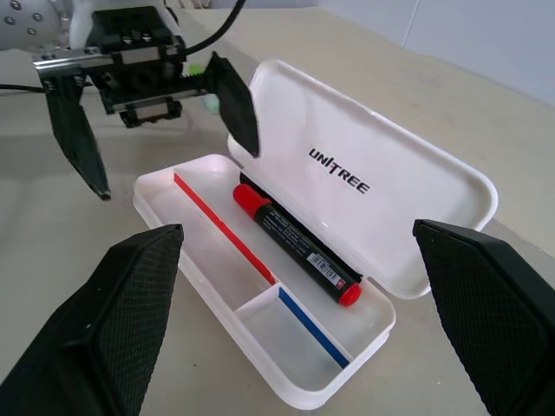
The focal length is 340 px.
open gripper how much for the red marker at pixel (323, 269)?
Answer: 1.6 cm.
